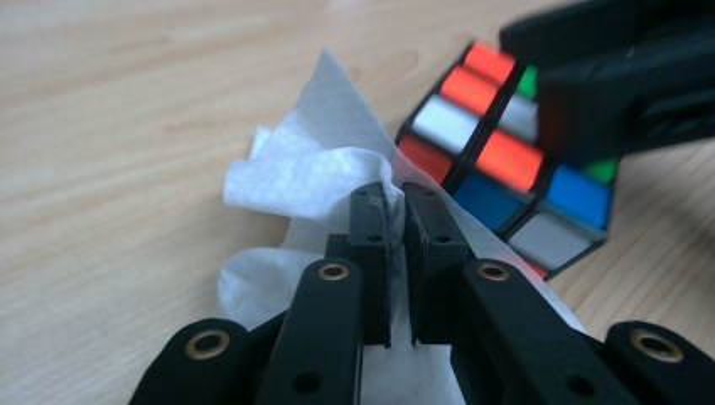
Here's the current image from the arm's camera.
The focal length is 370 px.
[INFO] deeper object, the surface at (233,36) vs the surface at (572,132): the surface at (233,36)
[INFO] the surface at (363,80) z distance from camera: 19.0 cm
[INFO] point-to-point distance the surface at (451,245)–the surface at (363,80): 14.0 cm
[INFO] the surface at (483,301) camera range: 6.1 cm
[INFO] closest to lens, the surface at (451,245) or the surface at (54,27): the surface at (451,245)
